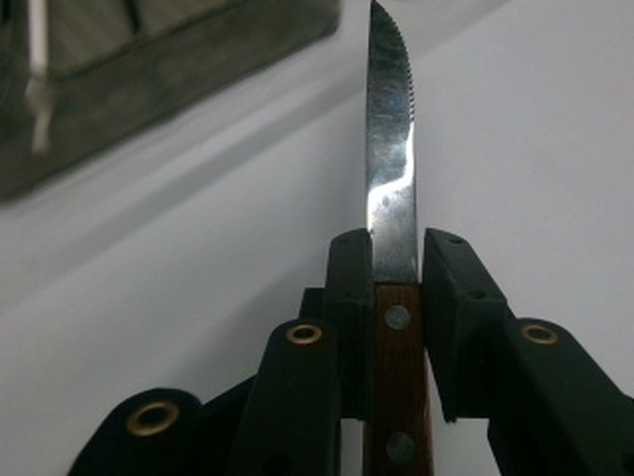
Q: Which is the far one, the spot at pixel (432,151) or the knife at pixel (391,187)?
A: The spot at pixel (432,151).
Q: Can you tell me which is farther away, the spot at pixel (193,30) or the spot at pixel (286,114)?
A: The spot at pixel (286,114).
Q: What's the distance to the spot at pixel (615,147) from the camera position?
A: Approximately 0.159 metres.
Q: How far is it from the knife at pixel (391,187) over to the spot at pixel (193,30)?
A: Approximately 0.089 metres.
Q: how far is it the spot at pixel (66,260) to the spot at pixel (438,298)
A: Approximately 0.113 metres.
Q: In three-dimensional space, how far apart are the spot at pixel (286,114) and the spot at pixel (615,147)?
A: Approximately 0.129 metres.
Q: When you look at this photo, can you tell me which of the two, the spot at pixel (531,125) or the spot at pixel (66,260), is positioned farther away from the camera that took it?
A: The spot at pixel (531,125).
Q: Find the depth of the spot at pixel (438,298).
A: Approximately 0.080 metres.
